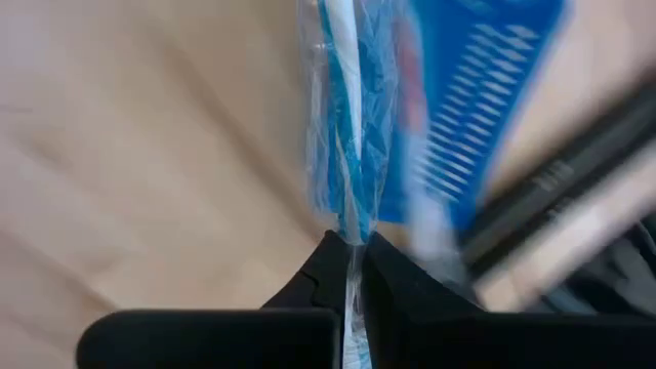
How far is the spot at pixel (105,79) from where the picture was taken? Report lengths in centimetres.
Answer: 17.3 cm
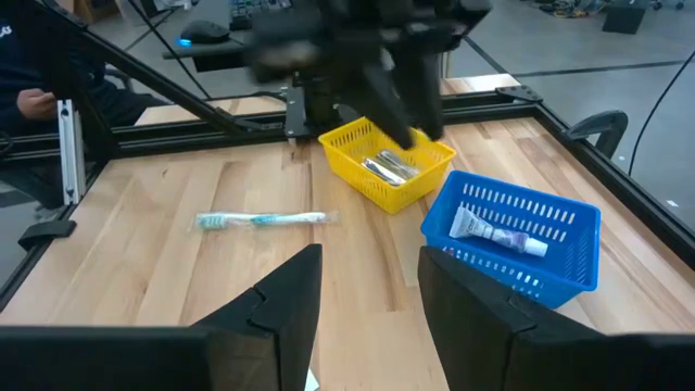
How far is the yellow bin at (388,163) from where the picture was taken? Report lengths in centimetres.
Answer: 50.0 cm
